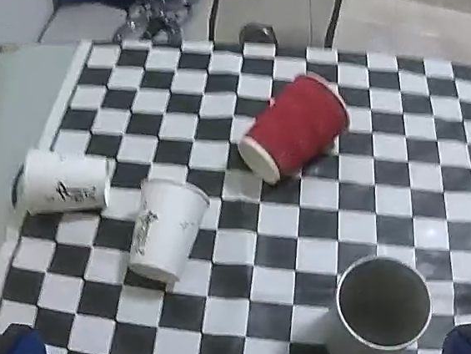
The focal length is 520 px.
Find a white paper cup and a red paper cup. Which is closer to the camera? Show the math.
White paper cup: pixel (171, 214), depth ≈ 49.9 cm
Red paper cup: pixel (301, 124), depth ≈ 55.8 cm
Comparison: 49.9 < 55.8
Closer to the camera: white paper cup
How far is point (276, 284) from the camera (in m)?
0.525
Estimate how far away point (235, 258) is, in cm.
54.0
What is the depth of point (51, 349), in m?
0.480
